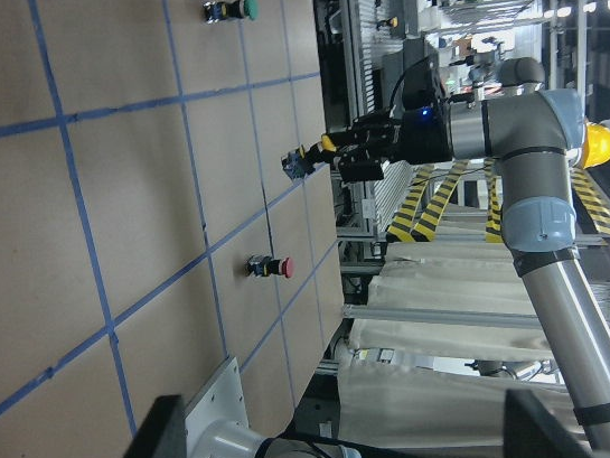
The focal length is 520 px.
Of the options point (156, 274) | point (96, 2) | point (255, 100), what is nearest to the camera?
point (96, 2)

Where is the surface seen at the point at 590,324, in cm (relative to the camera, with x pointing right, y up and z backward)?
(34.6, -11.5, -63.4)

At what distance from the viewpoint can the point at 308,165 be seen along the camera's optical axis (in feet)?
2.42

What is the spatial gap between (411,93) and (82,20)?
386 millimetres

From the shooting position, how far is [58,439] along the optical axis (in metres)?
0.53

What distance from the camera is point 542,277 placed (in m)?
0.66

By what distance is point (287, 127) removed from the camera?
45.17 inches

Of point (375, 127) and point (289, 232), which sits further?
point (289, 232)

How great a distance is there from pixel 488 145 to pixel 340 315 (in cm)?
100.1

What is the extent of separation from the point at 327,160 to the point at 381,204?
1532 mm

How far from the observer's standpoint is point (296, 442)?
0.70 metres

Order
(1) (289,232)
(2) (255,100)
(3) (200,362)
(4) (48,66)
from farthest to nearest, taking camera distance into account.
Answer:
1. (1) (289,232)
2. (2) (255,100)
3. (3) (200,362)
4. (4) (48,66)

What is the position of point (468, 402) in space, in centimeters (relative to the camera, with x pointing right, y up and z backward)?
(70.0, -74.3, -224.9)

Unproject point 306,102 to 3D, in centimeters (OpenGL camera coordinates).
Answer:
(0.3, 31.0, -126.5)

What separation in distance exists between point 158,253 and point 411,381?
6.223ft

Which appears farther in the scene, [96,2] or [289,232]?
[289,232]

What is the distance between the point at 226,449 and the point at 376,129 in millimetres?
501

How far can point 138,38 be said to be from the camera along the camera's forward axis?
650 mm

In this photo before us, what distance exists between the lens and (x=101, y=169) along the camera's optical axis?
587 mm

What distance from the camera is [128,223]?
0.63 metres

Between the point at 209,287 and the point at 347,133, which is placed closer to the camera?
the point at 347,133

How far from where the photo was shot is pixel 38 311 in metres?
0.51

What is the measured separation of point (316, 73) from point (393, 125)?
717 millimetres
